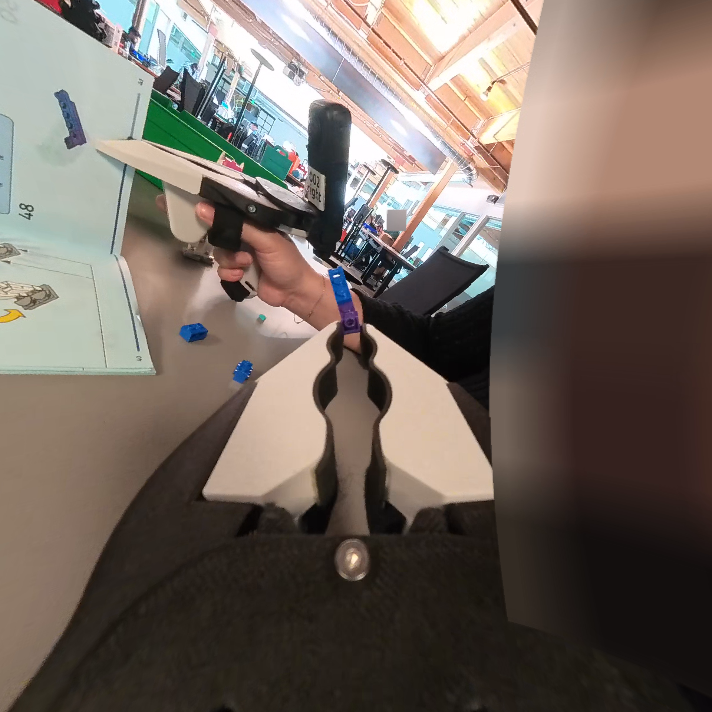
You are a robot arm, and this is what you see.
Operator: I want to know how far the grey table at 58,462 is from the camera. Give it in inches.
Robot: 4.8in
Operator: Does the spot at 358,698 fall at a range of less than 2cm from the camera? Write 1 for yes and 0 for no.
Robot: 0
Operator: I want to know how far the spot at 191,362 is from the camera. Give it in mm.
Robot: 213mm
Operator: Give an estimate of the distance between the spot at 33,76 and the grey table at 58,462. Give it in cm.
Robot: 20.3cm
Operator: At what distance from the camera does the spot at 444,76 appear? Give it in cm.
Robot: 427.7cm
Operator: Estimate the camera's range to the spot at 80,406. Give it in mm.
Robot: 145mm
